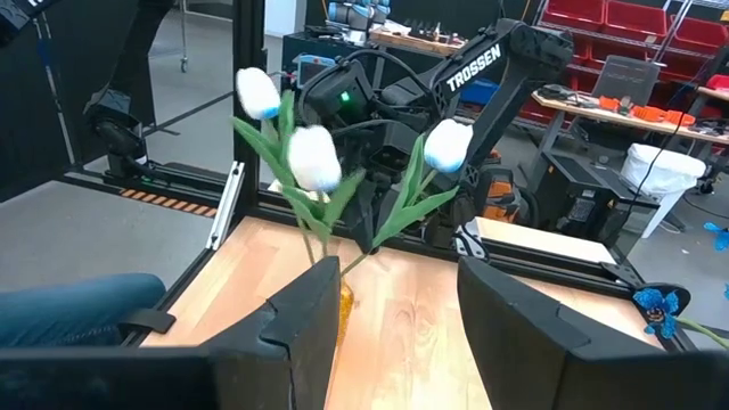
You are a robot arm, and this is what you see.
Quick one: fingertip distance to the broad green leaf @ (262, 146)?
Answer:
0.281 meters
